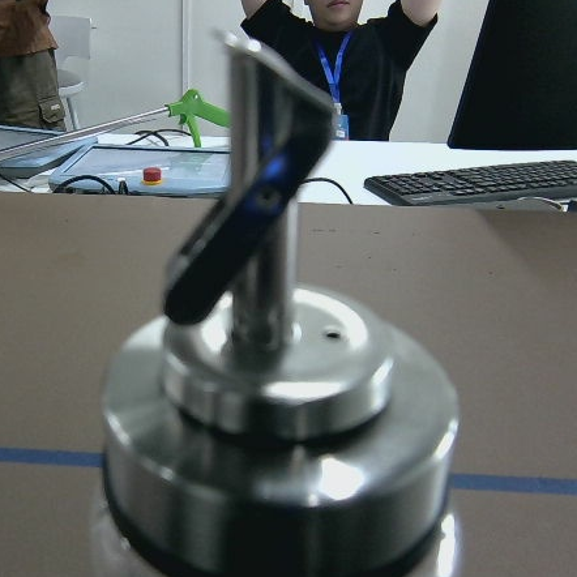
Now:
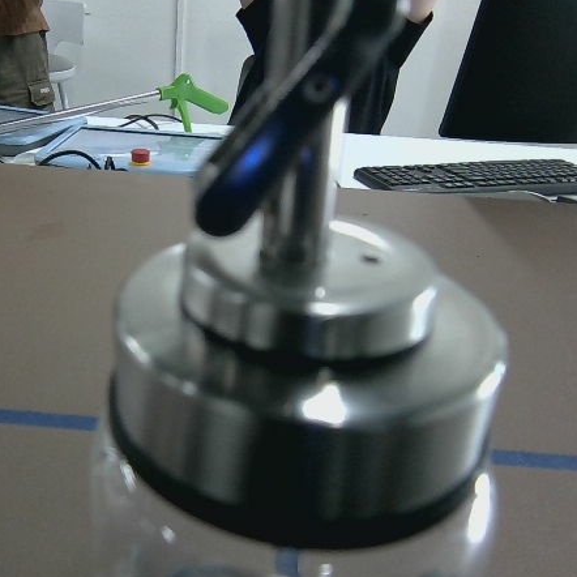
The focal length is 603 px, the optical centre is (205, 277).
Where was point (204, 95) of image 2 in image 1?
[212, 110]
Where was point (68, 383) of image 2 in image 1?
[94, 419]
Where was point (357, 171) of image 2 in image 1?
[367, 181]
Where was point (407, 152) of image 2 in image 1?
[417, 158]
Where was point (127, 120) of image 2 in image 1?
[137, 136]
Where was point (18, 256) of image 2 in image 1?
[40, 289]
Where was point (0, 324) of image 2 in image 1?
[26, 361]
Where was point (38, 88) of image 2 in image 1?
[48, 105]
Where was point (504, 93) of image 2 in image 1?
[512, 103]
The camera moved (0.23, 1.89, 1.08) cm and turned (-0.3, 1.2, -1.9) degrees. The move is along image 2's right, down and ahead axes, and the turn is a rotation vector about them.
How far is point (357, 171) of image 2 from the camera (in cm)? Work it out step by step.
Match in image 1: (367, 181)
Lens distortion: small
Corrected for the turn = (367, 181) rotated by (0.3, -1.2, 1.9) degrees = (357, 183)
Parallax in y = 183 - 171 = 12 px
Pixels from centre = 183 - 277 = -94 px
Depth = (focal length × move down - pixels from centre × move ahead) / parallax = (603 × 1.89 - (-94) × 1.08) / 12 = (1139.67 - (-101.52)) / 12 = 1241.19 / 12 = 103.4 cm
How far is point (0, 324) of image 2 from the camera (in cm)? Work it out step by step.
Match in image 1: (26, 361)
Lens distortion: small
Corrected for the turn = (26, 361) rotated by (0.3, -1.2, 1.9) degrees = (10, 352)
Parallax in y = 352 - 324 = 28 px
Pixels from centre = 352 - 277 = 75 px
Depth = (focal length × move down - pixels from centre × move ahead) / parallax = (603 × 1.89 - 75 × 1.08) / 28 = (1139.67 - 81) / 28 = 1058.67 / 28 = 37.8 cm
